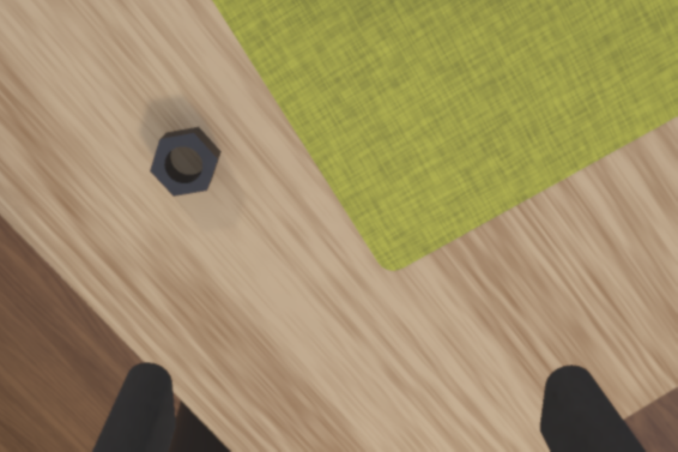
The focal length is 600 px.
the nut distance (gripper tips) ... 29 cm
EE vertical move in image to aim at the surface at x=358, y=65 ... up
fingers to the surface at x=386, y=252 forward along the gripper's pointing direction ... 28 cm
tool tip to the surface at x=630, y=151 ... 35 cm
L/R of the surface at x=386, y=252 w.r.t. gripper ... right
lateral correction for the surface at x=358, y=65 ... right
